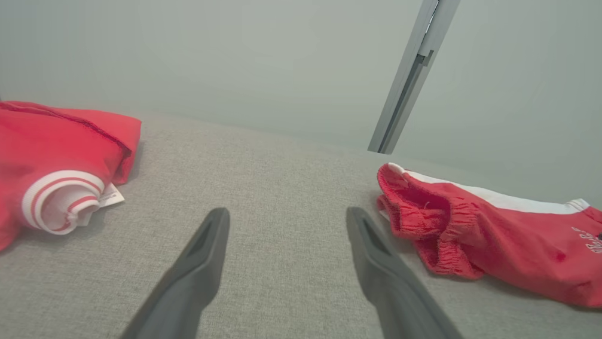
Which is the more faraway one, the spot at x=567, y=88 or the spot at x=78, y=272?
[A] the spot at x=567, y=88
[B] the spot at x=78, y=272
[A] the spot at x=567, y=88
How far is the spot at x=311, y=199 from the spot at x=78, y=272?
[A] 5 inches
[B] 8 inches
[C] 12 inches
[B] 8 inches
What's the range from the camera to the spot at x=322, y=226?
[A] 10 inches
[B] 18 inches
[A] 10 inches
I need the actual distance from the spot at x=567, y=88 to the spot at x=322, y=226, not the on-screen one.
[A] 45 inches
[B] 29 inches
[B] 29 inches
